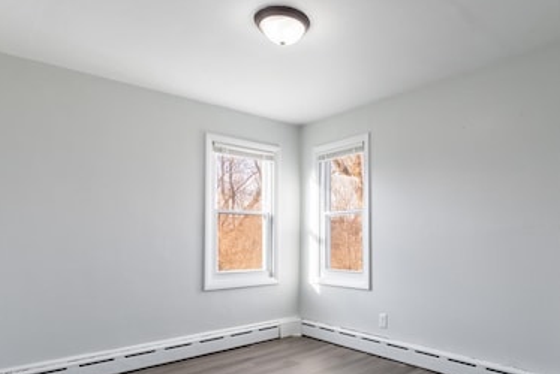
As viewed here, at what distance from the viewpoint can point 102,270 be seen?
367cm

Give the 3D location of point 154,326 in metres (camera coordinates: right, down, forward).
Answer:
(-1.11, 1.31, 3.79)

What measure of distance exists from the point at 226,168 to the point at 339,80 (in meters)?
1.60

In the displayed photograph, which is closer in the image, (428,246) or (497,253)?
(497,253)

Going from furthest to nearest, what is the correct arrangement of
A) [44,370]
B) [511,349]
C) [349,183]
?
[349,183], [44,370], [511,349]

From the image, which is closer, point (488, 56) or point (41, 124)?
point (488, 56)

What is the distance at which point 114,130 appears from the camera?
3860 millimetres

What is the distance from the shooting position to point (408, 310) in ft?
11.2

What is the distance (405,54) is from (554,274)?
1.96m

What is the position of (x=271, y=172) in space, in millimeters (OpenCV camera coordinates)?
(-49, -139, 4755)

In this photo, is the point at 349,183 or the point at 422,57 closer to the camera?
the point at 422,57

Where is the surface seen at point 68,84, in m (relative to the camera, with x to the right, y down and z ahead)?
(-1.64, -0.79, 3.71)

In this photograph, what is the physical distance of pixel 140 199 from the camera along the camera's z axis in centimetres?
390

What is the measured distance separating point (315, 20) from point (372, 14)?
14.3 inches

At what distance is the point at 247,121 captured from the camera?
4605mm

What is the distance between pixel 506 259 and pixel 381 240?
1.29 meters

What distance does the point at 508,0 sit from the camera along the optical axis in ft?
7.42

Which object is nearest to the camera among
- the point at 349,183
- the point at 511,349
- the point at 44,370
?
the point at 511,349

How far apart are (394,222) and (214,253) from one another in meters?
1.87

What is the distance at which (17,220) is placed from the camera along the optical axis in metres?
3.40

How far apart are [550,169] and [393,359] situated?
215cm

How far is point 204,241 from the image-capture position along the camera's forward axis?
13.7 ft

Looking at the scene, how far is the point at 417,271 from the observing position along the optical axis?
134 inches
